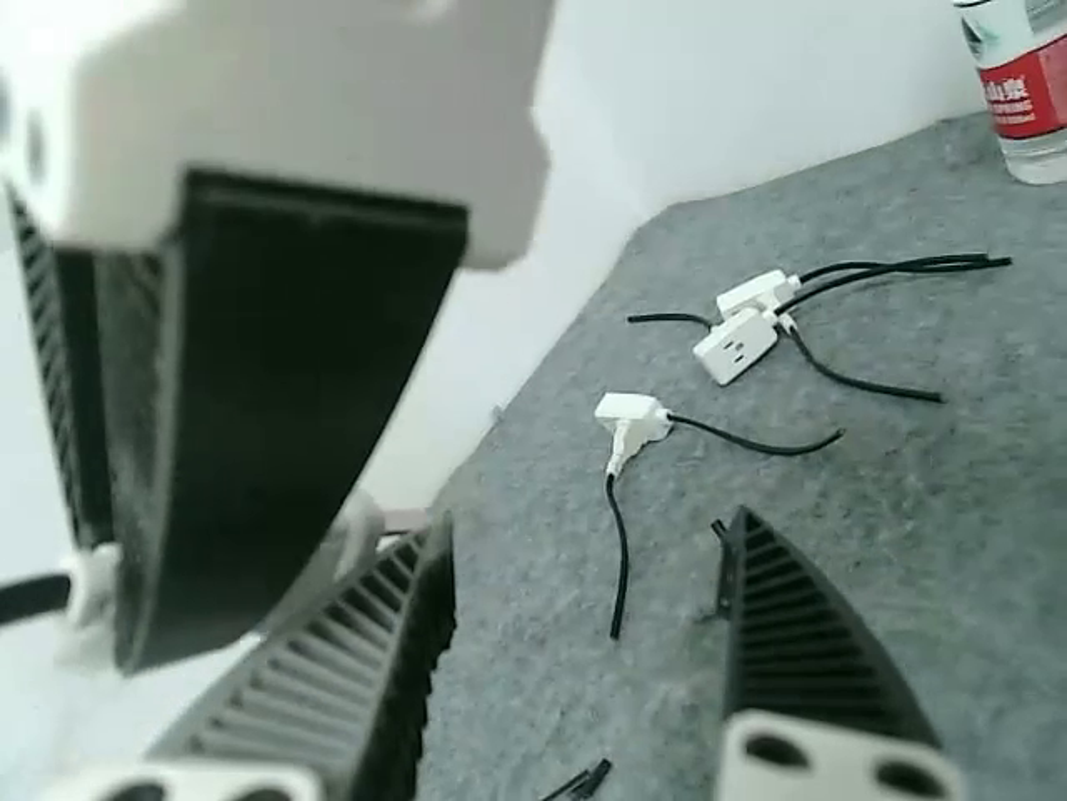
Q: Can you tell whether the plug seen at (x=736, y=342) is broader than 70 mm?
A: No
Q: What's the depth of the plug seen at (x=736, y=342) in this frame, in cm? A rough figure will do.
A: The plug seen at (x=736, y=342) sits about 49 cm away.
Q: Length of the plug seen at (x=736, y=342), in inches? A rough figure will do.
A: Estimated 2 in.
